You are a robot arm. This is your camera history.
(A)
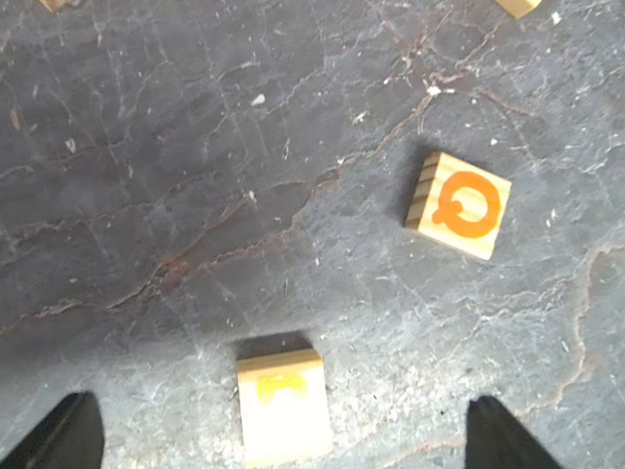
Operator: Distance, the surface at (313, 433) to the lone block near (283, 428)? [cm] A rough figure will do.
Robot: The distance is about 1cm.
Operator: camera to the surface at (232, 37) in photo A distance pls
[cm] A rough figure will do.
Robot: 18cm.
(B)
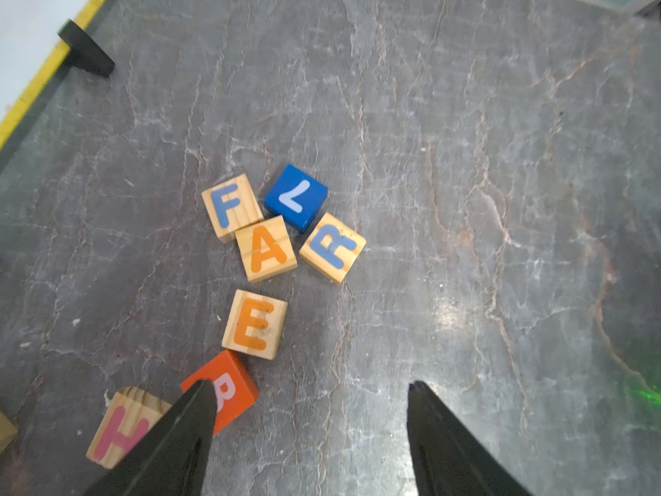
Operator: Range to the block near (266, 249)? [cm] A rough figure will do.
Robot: Approximately 16cm.
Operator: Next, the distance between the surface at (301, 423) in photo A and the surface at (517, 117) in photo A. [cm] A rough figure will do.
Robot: ~14cm
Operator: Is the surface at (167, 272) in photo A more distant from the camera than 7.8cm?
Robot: Yes
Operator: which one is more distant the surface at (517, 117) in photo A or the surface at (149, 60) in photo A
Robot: The surface at (517, 117) in photo A is the farther one.
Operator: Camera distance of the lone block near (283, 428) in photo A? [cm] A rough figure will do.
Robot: It's about 18cm away.
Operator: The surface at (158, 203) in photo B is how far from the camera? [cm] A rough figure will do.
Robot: Close to 17cm.
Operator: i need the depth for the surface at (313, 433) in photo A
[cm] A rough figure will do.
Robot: I'd estimate 18cm.
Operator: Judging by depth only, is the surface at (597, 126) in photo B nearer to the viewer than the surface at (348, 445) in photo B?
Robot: No
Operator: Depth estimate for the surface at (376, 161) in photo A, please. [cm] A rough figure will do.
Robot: I'd estimate 19cm.
